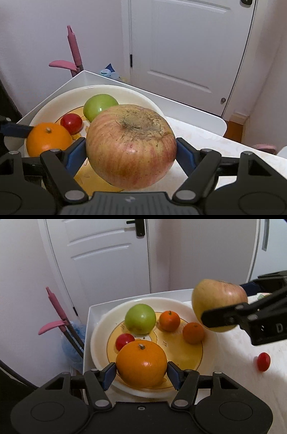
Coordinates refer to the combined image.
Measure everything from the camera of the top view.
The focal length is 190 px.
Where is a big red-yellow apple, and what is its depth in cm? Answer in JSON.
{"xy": [131, 145], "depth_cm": 10.8}
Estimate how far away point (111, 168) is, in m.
0.108
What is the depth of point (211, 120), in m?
0.266
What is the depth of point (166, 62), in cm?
128.0
